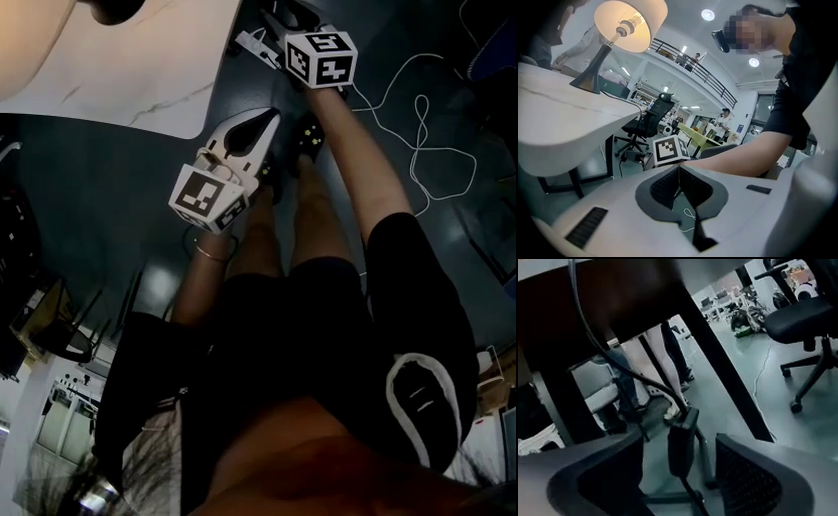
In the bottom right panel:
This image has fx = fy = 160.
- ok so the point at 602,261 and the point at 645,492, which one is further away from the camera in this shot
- The point at 645,492.
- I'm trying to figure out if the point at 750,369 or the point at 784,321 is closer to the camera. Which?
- The point at 784,321.
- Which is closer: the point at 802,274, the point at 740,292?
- The point at 802,274.
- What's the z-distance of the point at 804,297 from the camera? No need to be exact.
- 1.6 m.
